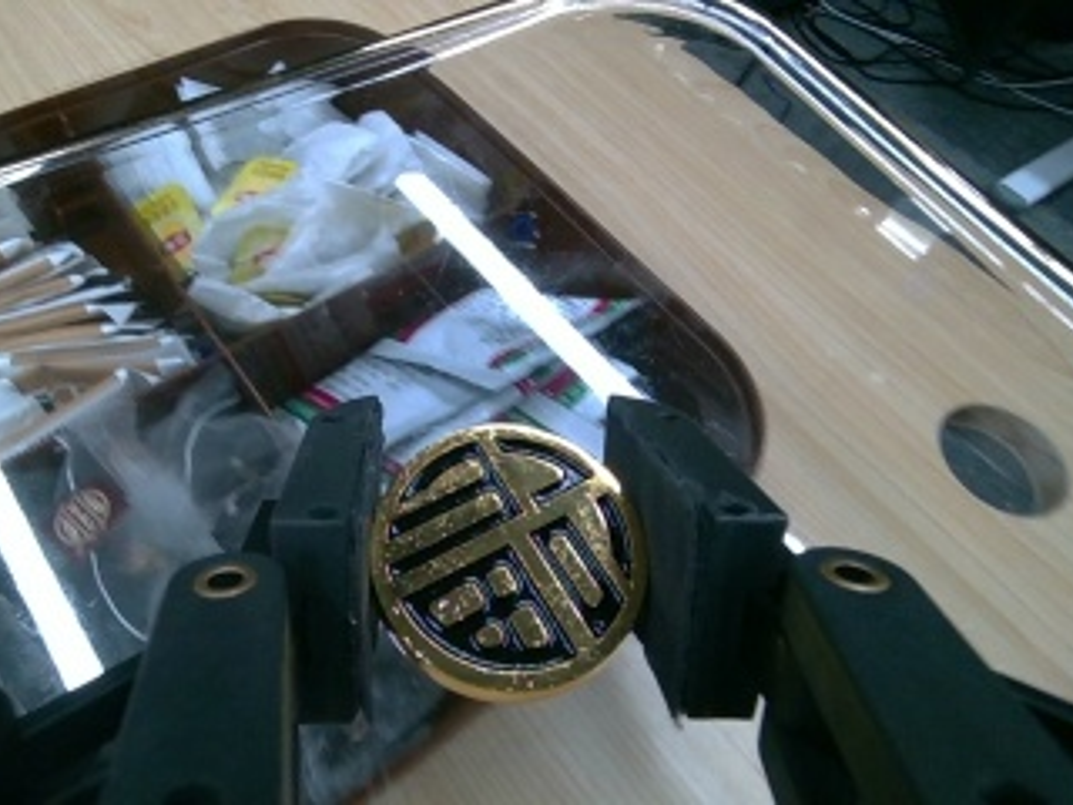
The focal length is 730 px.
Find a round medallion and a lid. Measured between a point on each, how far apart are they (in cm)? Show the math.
Round medallion: at (507, 568), depth ≈ 8.1 cm
Lid: at (494, 216), depth ≈ 27.4 cm
Difference in the image plane ≈ 9.0 cm
Depth difference = 27.4 − 8.1 = 19.3 cm
Distance = √(difference in the image plane² + depth difference²) = √(9.0² + 19.3²) = 21.3 cm
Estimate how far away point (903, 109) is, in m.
1.464
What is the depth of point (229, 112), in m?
0.288
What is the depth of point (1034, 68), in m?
1.513
